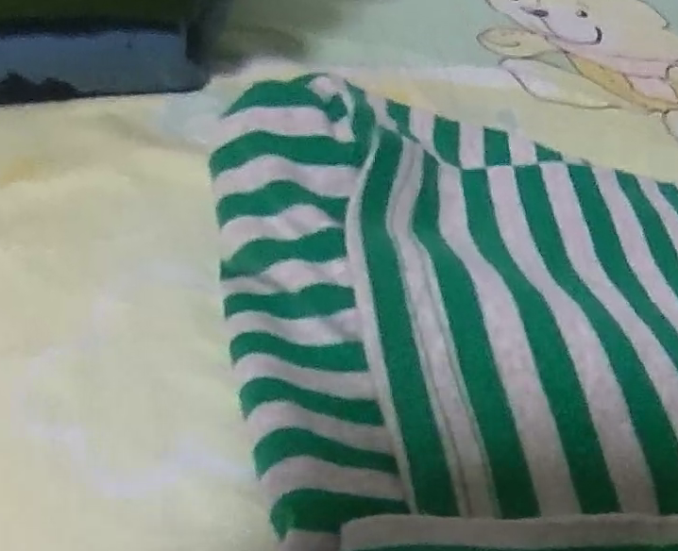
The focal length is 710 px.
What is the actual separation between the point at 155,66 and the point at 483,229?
0.18 metres

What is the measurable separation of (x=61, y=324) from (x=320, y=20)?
0.26m

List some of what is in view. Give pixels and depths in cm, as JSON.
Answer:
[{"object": "green-and-grey striped garment", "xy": [584, 374], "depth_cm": 16.2}]

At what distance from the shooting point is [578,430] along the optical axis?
153 millimetres

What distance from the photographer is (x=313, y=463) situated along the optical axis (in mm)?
155

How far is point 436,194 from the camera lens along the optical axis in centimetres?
21.7

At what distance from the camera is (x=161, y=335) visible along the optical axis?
20.5cm

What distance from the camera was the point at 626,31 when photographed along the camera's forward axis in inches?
17.68

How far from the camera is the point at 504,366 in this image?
16.7 centimetres

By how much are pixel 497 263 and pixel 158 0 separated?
0.618 feet

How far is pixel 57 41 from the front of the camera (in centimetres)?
28.5

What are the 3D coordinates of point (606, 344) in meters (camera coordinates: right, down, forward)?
(0.067, 0.016, 0.167)

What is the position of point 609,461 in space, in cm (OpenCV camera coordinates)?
(6.1, 4.1, 14.7)

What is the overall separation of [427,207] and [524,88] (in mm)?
174

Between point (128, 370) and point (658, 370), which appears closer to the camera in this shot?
point (658, 370)

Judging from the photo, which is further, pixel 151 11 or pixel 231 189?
pixel 151 11

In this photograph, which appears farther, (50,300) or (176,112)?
(176,112)

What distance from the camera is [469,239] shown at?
0.675 feet
